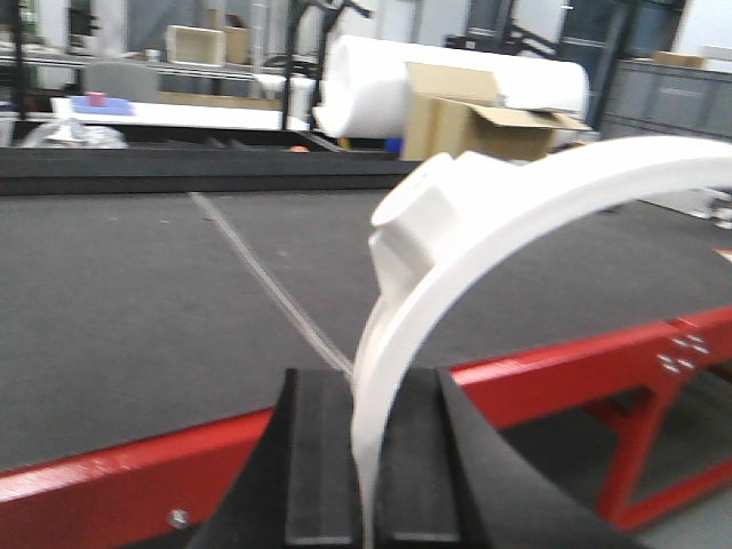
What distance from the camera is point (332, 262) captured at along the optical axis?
1.082 meters

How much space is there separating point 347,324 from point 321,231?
42.4 centimetres

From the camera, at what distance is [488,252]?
9.6 centimetres

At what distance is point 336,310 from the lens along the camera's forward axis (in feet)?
2.939

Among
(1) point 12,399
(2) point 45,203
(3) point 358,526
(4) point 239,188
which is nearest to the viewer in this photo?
(3) point 358,526

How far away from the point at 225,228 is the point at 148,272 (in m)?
0.270

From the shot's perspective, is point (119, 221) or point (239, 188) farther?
point (239, 188)

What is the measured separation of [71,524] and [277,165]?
1.097m

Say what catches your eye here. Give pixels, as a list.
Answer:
- big white roll (366, 96)
- cardboard box (469, 120)

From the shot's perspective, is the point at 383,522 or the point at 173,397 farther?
the point at 173,397

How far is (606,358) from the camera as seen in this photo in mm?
938

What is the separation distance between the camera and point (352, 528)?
74mm

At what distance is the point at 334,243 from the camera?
1.189 m

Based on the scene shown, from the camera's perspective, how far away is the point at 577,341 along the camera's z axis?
2.996 ft

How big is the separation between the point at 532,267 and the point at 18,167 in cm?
110.6

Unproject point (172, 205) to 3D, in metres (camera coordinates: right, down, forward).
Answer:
(-0.445, -0.116, 1.285)

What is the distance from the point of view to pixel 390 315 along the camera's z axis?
0.338ft

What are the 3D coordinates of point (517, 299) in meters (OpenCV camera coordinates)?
(0.269, 0.077, 1.031)
